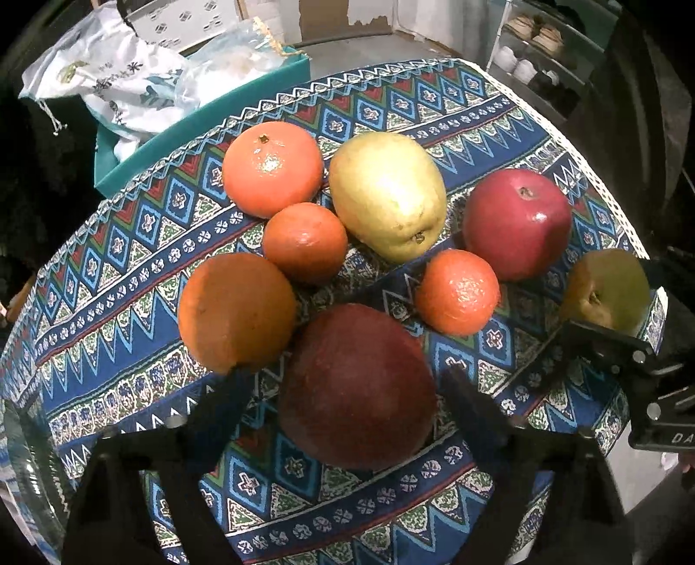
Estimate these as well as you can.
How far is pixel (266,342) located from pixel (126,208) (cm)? They're about 18.9 centimeters apart.
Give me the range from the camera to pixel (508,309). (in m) That's 0.154 meters.
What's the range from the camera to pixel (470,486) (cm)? Close to 10.9 centimeters.
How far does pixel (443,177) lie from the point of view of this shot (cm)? It's about 18.8 centimeters away.
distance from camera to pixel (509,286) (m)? About 0.159 meters.
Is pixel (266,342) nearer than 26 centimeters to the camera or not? Yes
